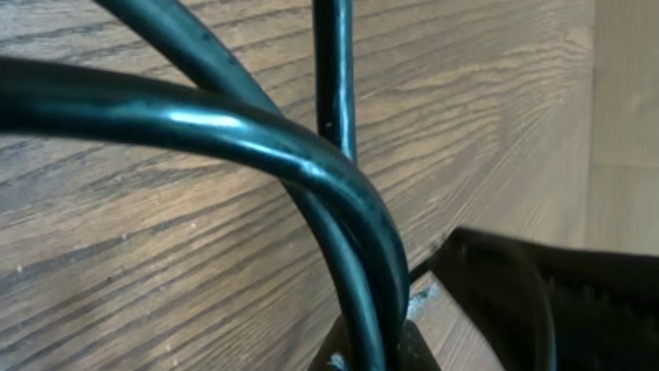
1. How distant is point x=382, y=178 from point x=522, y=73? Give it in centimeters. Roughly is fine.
26 centimeters
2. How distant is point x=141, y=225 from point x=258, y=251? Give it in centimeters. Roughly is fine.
5 centimeters
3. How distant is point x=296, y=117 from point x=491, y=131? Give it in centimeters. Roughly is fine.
23 centimeters
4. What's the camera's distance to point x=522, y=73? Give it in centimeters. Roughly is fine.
44 centimeters
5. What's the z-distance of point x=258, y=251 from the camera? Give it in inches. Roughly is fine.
7 inches
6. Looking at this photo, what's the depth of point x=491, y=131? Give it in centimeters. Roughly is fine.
38 centimeters
